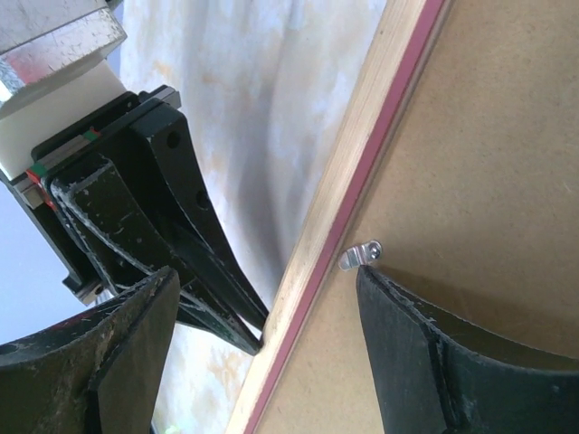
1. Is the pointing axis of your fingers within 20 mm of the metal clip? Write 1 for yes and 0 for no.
0
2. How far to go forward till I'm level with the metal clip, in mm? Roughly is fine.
8 mm
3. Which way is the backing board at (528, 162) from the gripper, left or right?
Right
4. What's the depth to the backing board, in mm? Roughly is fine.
106 mm
